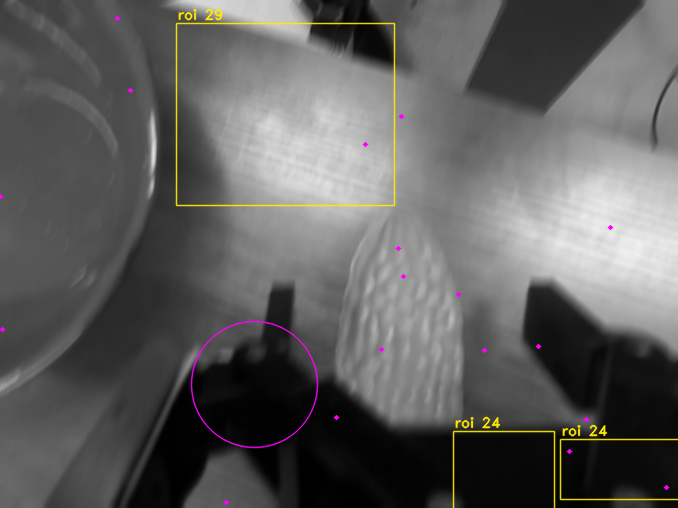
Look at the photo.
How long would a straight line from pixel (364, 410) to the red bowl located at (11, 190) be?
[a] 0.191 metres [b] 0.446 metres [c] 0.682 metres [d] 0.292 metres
a
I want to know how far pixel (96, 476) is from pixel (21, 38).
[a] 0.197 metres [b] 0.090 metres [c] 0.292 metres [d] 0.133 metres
a
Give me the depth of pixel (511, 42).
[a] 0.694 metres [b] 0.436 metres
b
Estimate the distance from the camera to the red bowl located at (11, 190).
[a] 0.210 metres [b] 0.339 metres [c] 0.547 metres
a
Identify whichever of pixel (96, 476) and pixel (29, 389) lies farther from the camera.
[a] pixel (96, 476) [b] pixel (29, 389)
b
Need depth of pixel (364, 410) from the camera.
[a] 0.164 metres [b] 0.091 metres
b
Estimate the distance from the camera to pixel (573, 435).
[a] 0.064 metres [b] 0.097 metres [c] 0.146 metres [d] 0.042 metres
b
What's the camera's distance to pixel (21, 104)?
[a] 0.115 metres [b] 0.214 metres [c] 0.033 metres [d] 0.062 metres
b
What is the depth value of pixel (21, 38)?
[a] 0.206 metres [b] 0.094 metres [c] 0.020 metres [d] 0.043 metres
a
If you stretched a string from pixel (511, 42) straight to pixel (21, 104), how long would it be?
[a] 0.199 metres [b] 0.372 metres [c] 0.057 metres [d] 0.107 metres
b
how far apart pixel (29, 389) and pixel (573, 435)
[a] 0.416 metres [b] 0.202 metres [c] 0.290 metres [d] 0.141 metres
b
